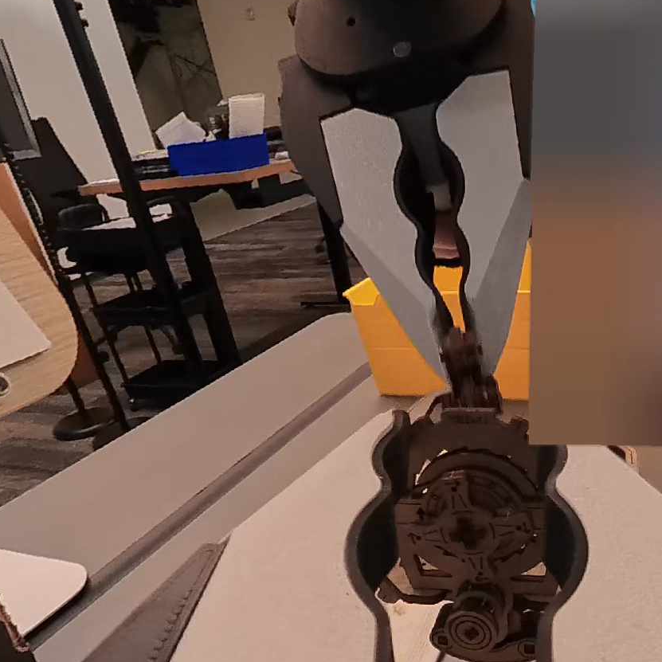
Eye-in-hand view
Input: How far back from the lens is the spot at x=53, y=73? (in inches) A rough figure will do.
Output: 222 in
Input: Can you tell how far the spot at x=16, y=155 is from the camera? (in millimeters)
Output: 2335 mm
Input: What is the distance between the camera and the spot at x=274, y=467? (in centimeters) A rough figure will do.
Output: 53 cm
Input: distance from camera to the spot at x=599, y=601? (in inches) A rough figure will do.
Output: 3 in
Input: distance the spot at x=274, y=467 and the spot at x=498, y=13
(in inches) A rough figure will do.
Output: 15 in
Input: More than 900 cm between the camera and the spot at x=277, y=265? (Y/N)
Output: N
